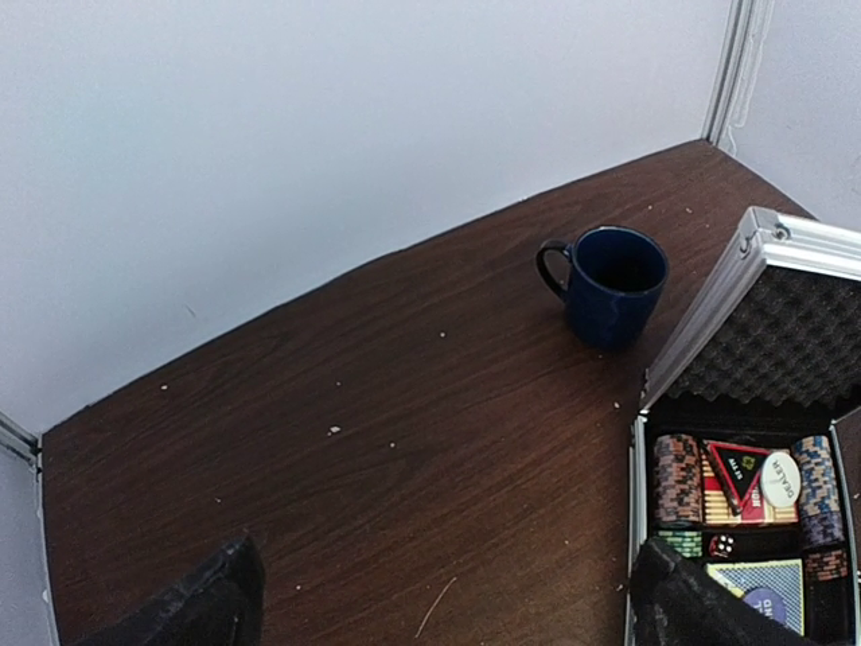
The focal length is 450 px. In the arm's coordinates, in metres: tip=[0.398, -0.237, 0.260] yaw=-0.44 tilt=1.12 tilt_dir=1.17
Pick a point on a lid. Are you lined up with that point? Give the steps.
Lid: pixel (770, 330)
Where the gripper would land, going straight down: (470, 626)
Offset right in the image ≈ 0.195 m
Offset up in the image ≈ 0.135 m
Image right, in the arm's axes = (cos(yaw), sin(yaw)) = (cos(-0.44), sin(-0.44)) = (0.905, -0.426)
Image up, in the arm's axes = (-sin(yaw), cos(yaw)) = (0.426, 0.905)
Move = offset right × image right + offset up × image up = 0.195 × (0.905, -0.426) + 0.135 × (0.426, 0.905) = (0.234, 0.039) m
New position = tip + move = (0.398, -0.237) + (0.234, 0.039) = (0.632, -0.198) m
Length of the move = √(0.234² + 0.039²) = 0.237 m
Lined up (within 0.02 m)? 0.237 ≥ 0.02, so no
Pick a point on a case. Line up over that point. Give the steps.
Case: pixel (760, 364)
Where the gripper would land, going straight down: (470, 626)
Offset right in the image ≈ 0.217 m
Offset up in the image ≈ 0.142 m
Image right, in the arm's axes = (cos(yaw), sin(yaw)) = (cos(-0.44), sin(-0.44)) = (0.905, -0.426)
Image up, in the arm's axes = (-sin(yaw), cos(yaw)) = (0.426, 0.905)
Move = offset right × image right + offset up × image up = 0.217 × (0.905, -0.426) + 0.142 × (0.426, 0.905) = (0.257, 0.036) m
New position = tip + move = (0.398, -0.237) + (0.257, 0.036) = (0.655, -0.201) m
Length of the move = √(0.257² + 0.036²) = 0.260 m
Lined up to begin with (within 0.02 m)? 0.260 ≥ 0.02, so no
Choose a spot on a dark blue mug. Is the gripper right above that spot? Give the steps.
Dark blue mug: pixel (620, 268)
Where the gripper would land, going straight down: (470, 626)
Offset right in the image ≈ 0.156 m
Offset up in the image ≈ 0.300 m
Image right, in the arm's axes = (cos(yaw), sin(yaw)) = (cos(-0.44), sin(-0.44)) = (0.905, -0.426)
Image up, in the arm's axes = (-sin(yaw), cos(yaw)) = (0.426, 0.905)
Move = offset right × image right + offset up × image up = 0.156 × (0.905, -0.426) + 0.300 × (0.426, 0.905) = (0.269, 0.205) m
New position = tip + move = (0.398, -0.237) + (0.269, 0.205) = (0.667, -0.032) m
Length of the move = √(0.269² + 0.205²) = 0.338 m
Lined up (within 0.02 m)? 0.338 ≥ 0.02, so no
